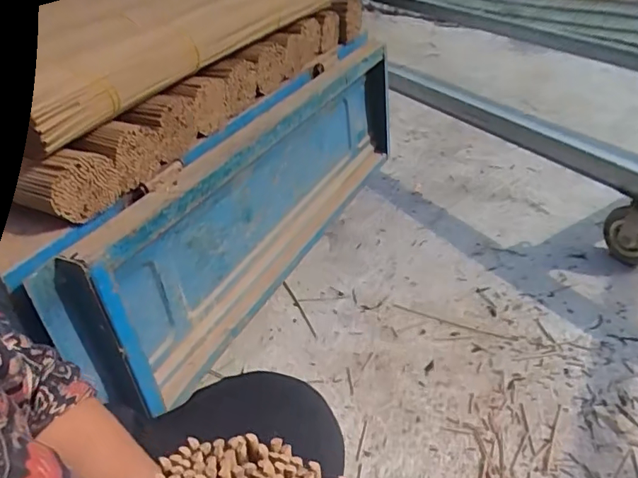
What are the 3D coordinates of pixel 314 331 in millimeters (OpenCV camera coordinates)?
(-10, 192, 1095)

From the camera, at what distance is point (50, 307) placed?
0.523 metres

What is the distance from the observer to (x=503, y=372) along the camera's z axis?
0.988 metres

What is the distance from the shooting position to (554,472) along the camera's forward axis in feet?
2.752

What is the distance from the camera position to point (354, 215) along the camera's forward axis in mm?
1426

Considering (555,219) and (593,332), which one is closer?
(593,332)

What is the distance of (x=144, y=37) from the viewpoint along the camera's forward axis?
72.2 cm

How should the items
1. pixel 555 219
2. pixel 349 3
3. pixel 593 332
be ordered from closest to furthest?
pixel 349 3 → pixel 593 332 → pixel 555 219

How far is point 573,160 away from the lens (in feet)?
3.941

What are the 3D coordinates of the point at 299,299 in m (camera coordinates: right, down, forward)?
(-0.043, 0.133, 1.163)

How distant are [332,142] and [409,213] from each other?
428mm

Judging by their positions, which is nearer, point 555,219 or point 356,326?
point 356,326

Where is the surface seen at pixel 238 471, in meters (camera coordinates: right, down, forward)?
(-0.029, 0.082, 0.186)

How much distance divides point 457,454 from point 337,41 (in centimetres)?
77.8

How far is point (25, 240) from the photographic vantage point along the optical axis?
0.534 metres

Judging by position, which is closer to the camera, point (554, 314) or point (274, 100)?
point (274, 100)

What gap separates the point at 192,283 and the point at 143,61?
0.318m

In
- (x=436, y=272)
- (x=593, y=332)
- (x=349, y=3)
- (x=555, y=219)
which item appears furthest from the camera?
(x=555, y=219)

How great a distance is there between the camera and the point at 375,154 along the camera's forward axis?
3.747ft

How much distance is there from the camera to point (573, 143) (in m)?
1.191

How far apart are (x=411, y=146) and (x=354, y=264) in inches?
27.33

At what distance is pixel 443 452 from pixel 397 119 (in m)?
1.318

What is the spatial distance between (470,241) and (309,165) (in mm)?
513
